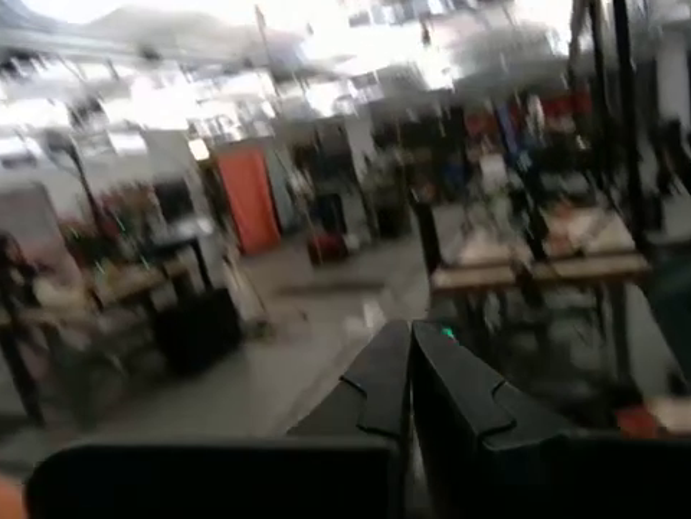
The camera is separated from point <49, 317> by three hundred one centimetres.
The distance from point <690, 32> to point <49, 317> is six hundred nineteen centimetres.
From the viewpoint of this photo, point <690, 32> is four hundred fifty-four centimetres away.
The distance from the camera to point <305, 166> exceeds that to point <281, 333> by one hundred eighty-nine centimetres.
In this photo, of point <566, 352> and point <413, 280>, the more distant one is point <413, 280>.
